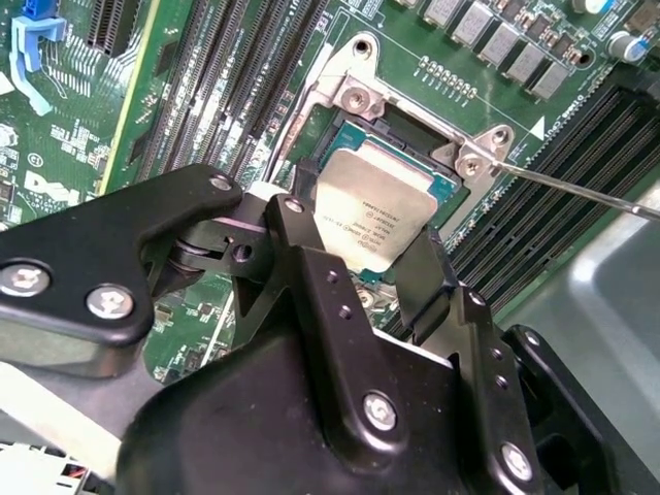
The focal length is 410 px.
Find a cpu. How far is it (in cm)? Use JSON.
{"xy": [376, 201], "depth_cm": 14.3}
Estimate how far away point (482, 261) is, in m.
0.17
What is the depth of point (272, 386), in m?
0.07
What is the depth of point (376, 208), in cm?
14.5
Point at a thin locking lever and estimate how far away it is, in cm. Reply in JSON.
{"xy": [578, 190], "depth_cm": 10.9}
